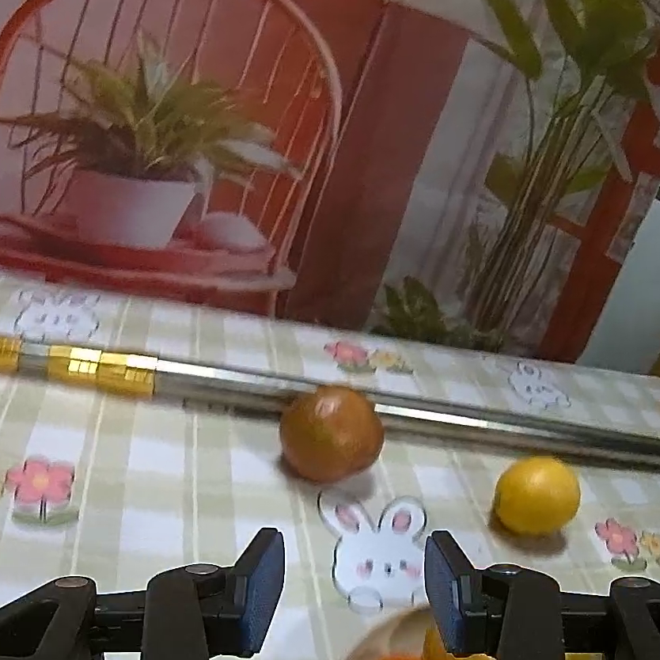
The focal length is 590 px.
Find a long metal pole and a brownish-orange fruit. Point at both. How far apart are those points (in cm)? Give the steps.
Long metal pole: pixel (130, 373), depth: about 38.6 cm
Brownish-orange fruit: pixel (328, 430), depth: about 35.6 cm
Offset in the image plane: about 14.2 cm
Depth offset = 38.6 - 35.6 = 3.0 cm
Distance = sqrt(offset in the image plane^2 + depth offset^2) = sqrt(14.2^2 + 3.0^2) = 14.5 cm
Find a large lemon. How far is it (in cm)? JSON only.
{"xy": [540, 491], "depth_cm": 37.7}
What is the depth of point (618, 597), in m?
0.088
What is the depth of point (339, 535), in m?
0.352
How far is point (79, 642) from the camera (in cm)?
7.7
